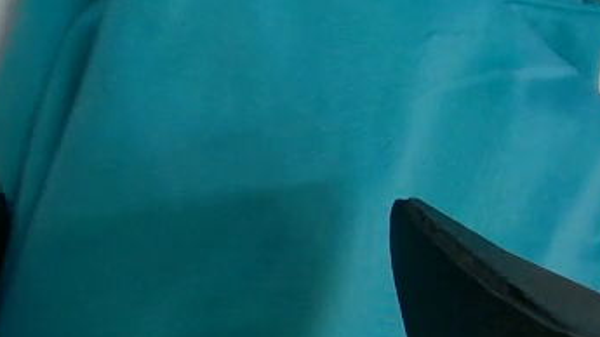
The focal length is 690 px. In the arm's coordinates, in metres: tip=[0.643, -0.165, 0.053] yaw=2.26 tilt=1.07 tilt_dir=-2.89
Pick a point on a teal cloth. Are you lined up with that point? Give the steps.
Teal cloth: pixel (272, 40)
Where the gripper would land if lowered vertically: (177, 208)
Offset right in the image: about 0.023 m
Offset up in the image: about 0.041 m
Image right, in the arm's axes = (cos(yaw), sin(yaw)) = (cos(2.26), sin(2.26)) = (-0.636, 0.772)
Image up, in the arm's axes = (-sin(yaw), cos(yaw)) = (-0.772, -0.636)
Move = offset right * image right + offset up * image up = 0.023 * (-0.636, 0.772) + 0.041 * (-0.772, -0.636) = (-0.046, -0.008) m
New position = tip + move = (0.643, -0.165) + (-0.046, -0.008) = (0.597, -0.173) m
Length of the move = sqrt((-0.046)^2 + (-0.008)^2) = 0.047 m
Lined up (within 0.02 m)? 0.047 >= 0.02, so no
